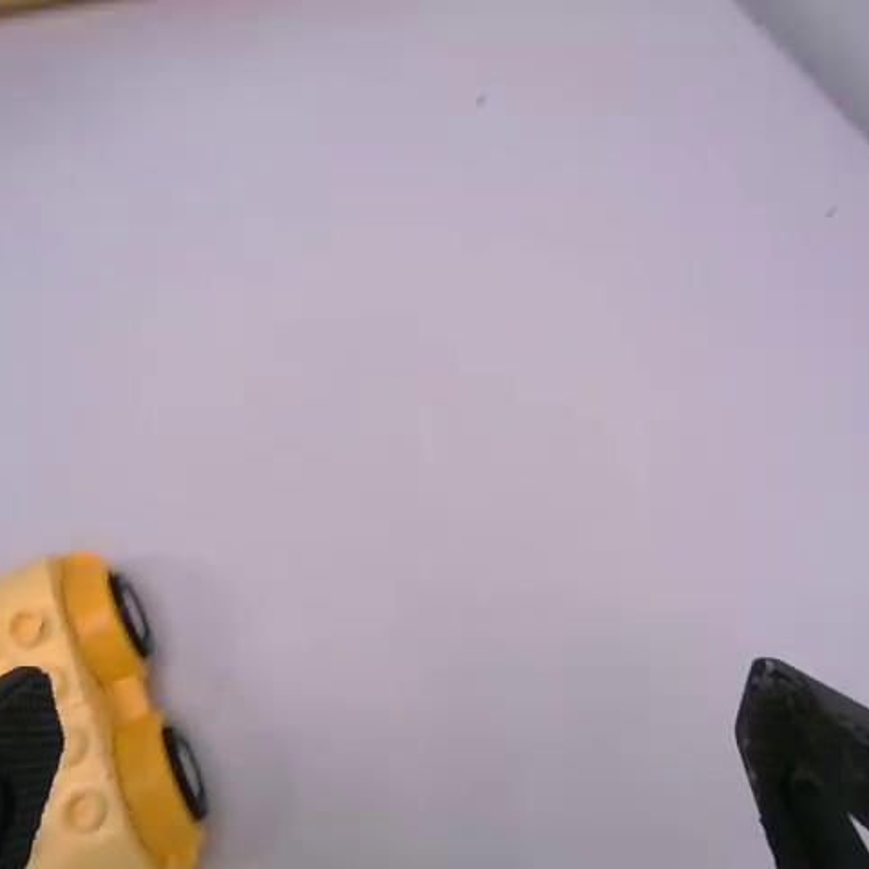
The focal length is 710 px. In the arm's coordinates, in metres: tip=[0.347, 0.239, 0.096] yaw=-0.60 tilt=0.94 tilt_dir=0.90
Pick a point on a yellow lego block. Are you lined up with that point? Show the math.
Yellow lego block: at (125, 804)
Spot straight below the gripper: (354, 762)
Error right in the picture ≈ -0.058 m
Error up in the picture ≈ -0.012 m
Picture right, in the arm's axes = (cos(yaw), sin(yaw)) = (cos(-0.60), sin(-0.60)) = (0.825, -0.565)
Picture up, in the arm's axes = (-sin(yaw), cos(yaw)) = (0.565, 0.825)
Move = error right · picture right + error up · picture up = -0.058 · (0.825, -0.565) + (-0.012) · (0.565, 0.825) = (-0.055, 0.023) m
Goal = tip + move = (0.347, 0.239) + (-0.055, 0.023) = (0.292, 0.262) m
Length of the move = √((-0.055)² + 0.023²) = 0.060 m
Lined up (within 0.02 m)? 0.060 ≥ 0.02, so no
